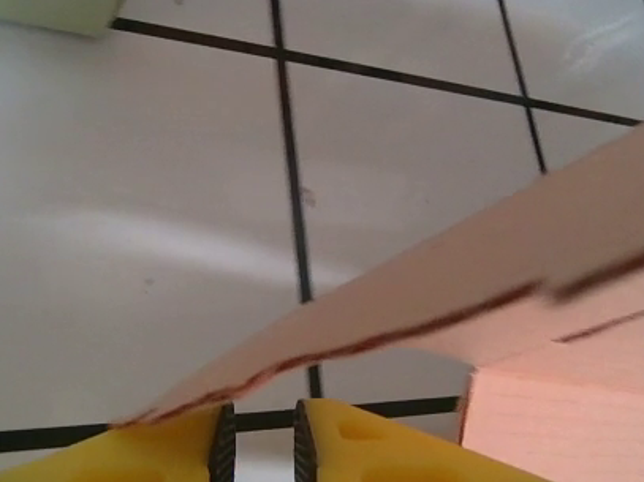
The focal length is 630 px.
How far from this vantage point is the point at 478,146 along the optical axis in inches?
8.29

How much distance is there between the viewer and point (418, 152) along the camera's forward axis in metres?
0.20

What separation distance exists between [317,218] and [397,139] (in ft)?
0.14

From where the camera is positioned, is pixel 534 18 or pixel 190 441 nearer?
pixel 190 441

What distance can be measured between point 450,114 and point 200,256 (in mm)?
103

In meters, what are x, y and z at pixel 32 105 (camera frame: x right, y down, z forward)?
(-0.067, -0.031, 0.137)

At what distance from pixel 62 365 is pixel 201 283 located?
0.119ft

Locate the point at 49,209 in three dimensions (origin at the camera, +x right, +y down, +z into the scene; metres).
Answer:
(-0.060, -0.007, 0.133)

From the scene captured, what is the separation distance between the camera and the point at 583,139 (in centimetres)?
24.0

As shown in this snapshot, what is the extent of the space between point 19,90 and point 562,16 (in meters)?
0.22

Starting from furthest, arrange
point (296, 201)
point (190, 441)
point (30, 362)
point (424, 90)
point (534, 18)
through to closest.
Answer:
point (534, 18) → point (424, 90) → point (296, 201) → point (30, 362) → point (190, 441)

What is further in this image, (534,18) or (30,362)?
(534,18)

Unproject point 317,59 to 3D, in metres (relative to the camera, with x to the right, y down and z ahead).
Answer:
(-0.002, -0.055, 0.186)

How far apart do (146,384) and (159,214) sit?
0.129 feet

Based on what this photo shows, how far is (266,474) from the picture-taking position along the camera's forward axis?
0.467 feet

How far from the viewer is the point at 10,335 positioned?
122 millimetres

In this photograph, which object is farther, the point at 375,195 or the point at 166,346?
the point at 375,195

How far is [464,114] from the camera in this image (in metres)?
0.21

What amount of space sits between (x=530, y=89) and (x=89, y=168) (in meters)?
0.17

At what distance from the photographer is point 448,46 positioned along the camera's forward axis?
218mm

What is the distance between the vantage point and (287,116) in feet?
0.57

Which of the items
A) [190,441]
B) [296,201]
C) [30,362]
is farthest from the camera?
[296,201]

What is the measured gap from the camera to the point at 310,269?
0.16m
